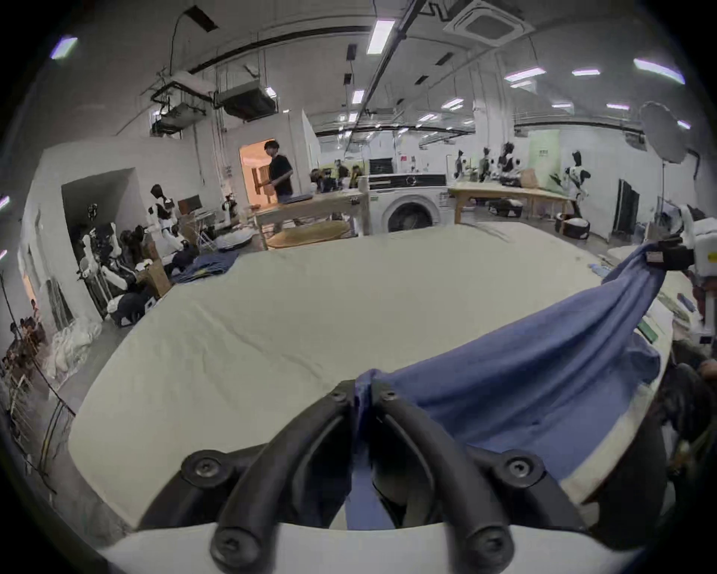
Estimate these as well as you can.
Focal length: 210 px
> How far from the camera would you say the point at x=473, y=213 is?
388 centimetres
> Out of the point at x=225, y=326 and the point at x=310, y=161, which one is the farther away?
the point at x=310, y=161
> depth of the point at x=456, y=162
527 centimetres
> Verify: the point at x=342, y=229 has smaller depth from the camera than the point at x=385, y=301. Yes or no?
no
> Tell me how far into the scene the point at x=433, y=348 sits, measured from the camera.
36 centimetres
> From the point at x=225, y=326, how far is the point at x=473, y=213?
469 centimetres
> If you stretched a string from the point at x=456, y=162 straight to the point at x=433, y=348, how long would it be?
686 centimetres
